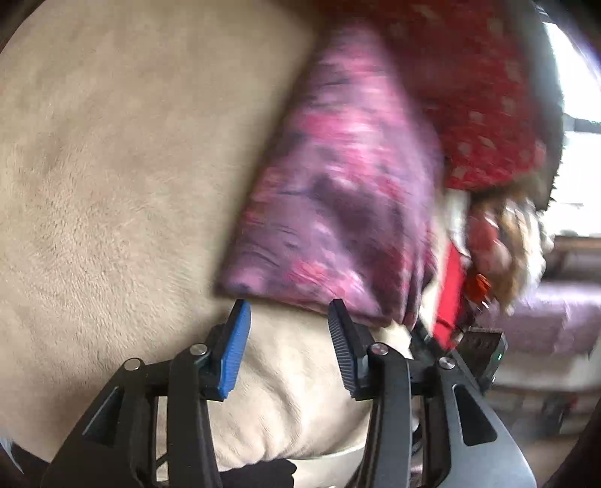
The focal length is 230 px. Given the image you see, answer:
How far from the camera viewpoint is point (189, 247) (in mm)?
115

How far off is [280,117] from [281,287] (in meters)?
0.121

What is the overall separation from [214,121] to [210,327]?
12.0 centimetres

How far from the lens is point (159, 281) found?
98mm

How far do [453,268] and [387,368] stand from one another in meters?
0.739

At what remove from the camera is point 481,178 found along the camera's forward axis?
1.430ft

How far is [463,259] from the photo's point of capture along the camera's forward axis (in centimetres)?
70.2

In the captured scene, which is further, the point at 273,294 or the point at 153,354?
the point at 273,294

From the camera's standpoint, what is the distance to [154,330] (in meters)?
0.089

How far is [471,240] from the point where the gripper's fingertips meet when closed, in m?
0.856

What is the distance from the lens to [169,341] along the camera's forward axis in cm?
9.2

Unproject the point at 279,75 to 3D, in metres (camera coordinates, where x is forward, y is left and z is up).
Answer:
(0.150, 0.010, 0.139)

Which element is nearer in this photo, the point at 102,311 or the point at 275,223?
the point at 102,311

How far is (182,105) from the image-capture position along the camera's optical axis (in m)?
0.106

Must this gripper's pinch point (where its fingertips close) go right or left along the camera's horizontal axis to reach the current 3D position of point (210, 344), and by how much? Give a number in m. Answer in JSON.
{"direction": "left", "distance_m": 0.031}

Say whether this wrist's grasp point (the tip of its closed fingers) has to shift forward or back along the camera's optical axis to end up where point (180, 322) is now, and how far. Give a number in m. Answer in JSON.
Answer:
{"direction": "back", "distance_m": 0.030}

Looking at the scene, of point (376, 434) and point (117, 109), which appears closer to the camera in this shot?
point (376, 434)

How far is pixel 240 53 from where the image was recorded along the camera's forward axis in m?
0.125

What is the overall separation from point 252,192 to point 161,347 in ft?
0.335

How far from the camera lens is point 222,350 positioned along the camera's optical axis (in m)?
0.073

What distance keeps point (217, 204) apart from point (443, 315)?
0.718 m

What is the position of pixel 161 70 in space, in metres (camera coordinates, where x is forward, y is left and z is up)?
(0.092, 0.080, 0.107)

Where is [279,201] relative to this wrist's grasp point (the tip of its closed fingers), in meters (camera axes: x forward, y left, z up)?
(0.001, 0.007, 0.061)

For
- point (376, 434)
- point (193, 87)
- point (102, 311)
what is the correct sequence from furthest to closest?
point (193, 87) > point (102, 311) > point (376, 434)

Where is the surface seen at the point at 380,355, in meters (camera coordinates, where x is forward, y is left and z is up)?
(0.069, -0.030, -0.037)

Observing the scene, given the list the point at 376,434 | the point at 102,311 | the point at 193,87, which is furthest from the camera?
the point at 193,87

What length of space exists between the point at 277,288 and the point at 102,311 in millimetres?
92
